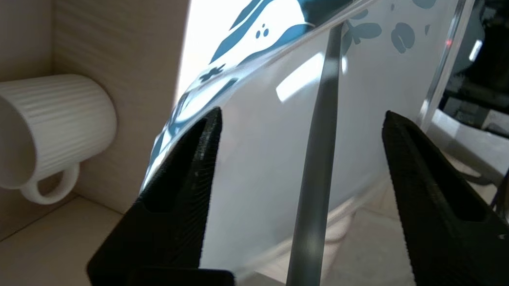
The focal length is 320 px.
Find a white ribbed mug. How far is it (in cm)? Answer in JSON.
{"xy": [32, 127], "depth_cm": 24.8}
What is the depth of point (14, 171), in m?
0.284
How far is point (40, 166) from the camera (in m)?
0.260
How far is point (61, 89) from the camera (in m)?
0.287
